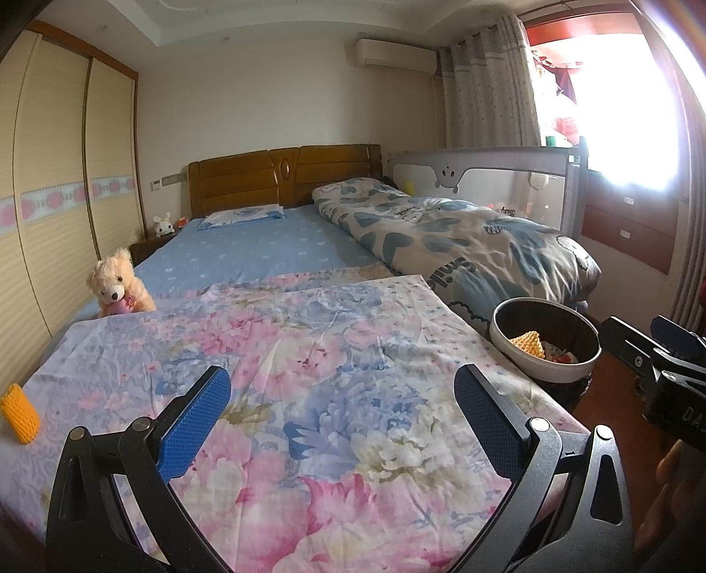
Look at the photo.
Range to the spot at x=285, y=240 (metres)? Approx. 1.313m
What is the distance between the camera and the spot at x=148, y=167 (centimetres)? Approx. 196.3cm
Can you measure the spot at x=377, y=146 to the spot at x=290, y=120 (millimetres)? Approx. 860mm
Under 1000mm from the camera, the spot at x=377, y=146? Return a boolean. False
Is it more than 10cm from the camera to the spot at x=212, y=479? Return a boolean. True
